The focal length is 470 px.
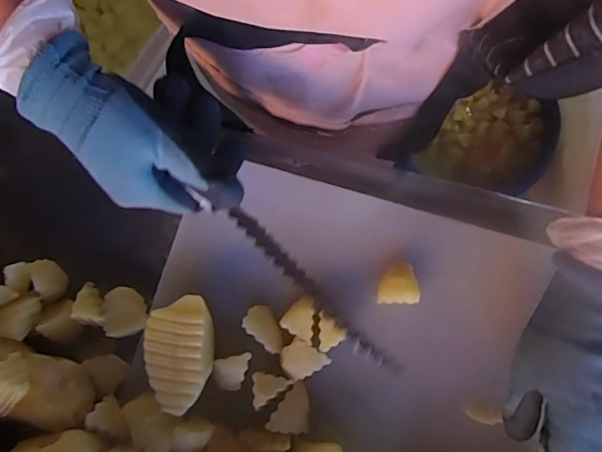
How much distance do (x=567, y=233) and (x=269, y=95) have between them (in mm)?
235

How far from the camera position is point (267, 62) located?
1.047ft

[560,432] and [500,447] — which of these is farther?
[500,447]

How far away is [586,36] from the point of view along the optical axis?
6.57 inches

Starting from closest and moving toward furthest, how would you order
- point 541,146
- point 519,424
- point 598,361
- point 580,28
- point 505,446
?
point 580,28 → point 598,361 → point 519,424 → point 505,446 → point 541,146

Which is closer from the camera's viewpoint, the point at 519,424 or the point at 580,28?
the point at 580,28

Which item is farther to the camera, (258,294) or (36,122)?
(258,294)

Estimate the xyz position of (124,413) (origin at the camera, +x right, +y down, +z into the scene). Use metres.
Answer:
(-0.126, 0.134, 0.337)

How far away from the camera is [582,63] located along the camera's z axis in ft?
0.572

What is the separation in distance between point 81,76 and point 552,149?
0.833 meters

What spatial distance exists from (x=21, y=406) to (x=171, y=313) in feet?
0.365

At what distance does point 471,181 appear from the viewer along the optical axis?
2.879 ft

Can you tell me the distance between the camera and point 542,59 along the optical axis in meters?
0.185

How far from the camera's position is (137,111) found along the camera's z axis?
0.833 feet

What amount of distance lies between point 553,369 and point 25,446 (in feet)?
1.097

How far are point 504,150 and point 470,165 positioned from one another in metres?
0.068

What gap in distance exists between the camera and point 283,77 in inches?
13.30

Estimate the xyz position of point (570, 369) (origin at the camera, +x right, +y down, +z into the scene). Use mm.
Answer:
(153, 81, 267)

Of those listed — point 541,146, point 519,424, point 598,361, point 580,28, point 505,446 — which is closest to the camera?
point 580,28

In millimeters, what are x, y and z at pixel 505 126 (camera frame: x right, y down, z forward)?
(389, -188, 892)

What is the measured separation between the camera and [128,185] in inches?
10.88

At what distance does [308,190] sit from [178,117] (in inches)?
4.65

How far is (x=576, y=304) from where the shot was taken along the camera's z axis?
0.901ft
